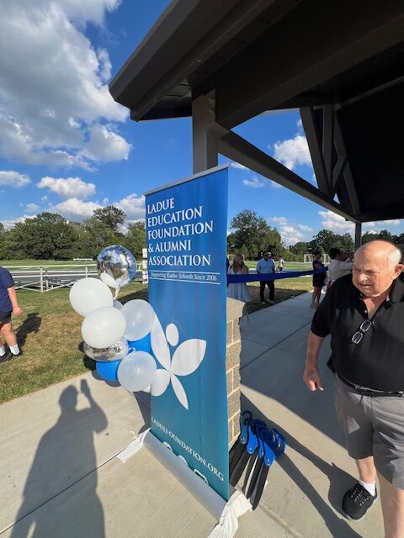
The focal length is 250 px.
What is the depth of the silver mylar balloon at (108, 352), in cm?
190.8
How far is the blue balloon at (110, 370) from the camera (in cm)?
196.9
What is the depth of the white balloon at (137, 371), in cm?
184.4
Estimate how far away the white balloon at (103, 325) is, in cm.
170.4
